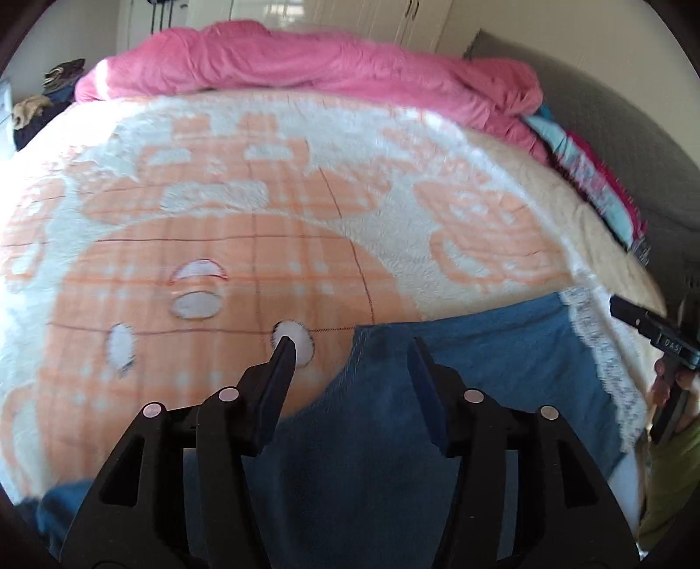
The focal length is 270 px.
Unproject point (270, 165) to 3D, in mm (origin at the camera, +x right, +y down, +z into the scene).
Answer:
(-91, -129, 275)

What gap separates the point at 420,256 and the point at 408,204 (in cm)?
8.3

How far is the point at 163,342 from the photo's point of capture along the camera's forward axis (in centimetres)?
13.5

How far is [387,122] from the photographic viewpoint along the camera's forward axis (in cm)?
46.1

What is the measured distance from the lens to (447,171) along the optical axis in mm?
383

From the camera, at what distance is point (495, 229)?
30.6 centimetres

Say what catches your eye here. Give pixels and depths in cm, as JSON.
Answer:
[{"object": "orange-and-white plush blanket", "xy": [271, 245], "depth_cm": 20.5}, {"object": "blue pants", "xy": [473, 346], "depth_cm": 16.5}]

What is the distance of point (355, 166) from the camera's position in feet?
1.030

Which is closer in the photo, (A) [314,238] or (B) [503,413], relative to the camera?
(B) [503,413]

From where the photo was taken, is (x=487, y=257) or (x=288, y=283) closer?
(x=288, y=283)

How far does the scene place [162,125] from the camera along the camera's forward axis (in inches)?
11.72

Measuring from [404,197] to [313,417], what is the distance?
0.251 metres

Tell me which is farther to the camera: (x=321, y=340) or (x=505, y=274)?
(x=505, y=274)

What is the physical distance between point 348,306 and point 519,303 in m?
0.147

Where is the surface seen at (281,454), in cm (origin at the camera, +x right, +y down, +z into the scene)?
(-3.3, 8.3, 10.5)

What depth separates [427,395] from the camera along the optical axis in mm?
86

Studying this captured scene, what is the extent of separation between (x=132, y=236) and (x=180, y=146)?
6.67 inches

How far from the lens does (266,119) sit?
1.174ft
